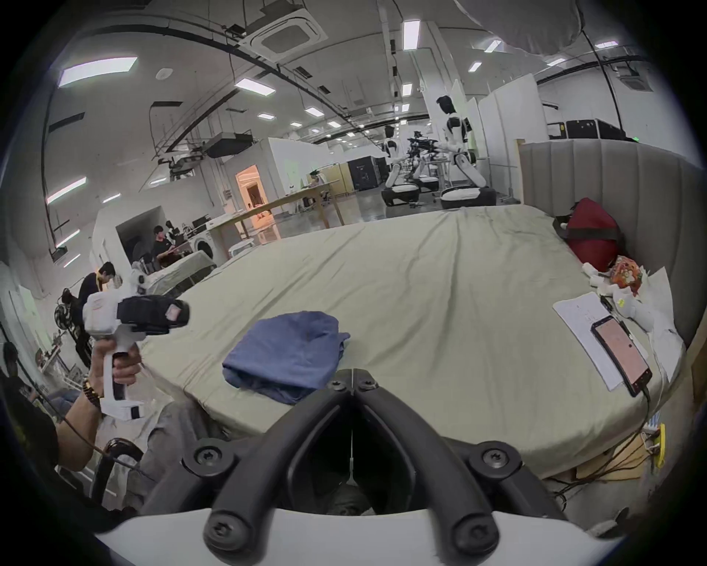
Depth comparison of the spot at pixel <232, 241> and the spot at pixel <326, 155>: the farther is the spot at pixel <326, 155>.
The spot at pixel <457, 276> sits 0.5 m from the camera.
The distance between the lens and the spot at pixel <380, 101> is 6.3 m.
Seen from the camera, the spot at pixel <524, 257> lies at a depth of 0.4 m.
From the lens, the spot at pixel <174, 250> is about 2.8 m away.
